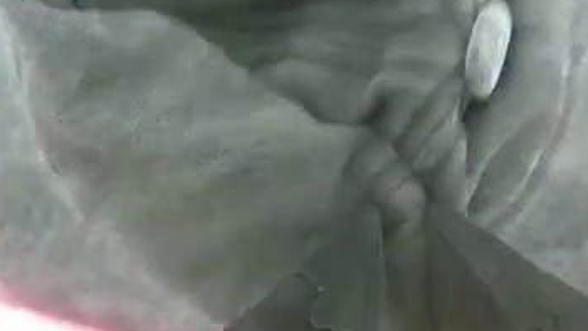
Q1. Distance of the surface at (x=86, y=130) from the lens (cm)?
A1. 9.7 cm

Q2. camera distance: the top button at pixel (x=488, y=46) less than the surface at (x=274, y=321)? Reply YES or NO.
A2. NO

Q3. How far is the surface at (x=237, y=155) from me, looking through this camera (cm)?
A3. 10.0 cm

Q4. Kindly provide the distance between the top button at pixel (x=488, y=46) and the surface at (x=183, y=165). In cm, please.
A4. 6.4 cm

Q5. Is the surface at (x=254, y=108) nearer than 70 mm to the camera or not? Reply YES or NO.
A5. NO

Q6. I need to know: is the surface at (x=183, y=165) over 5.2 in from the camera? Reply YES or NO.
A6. NO

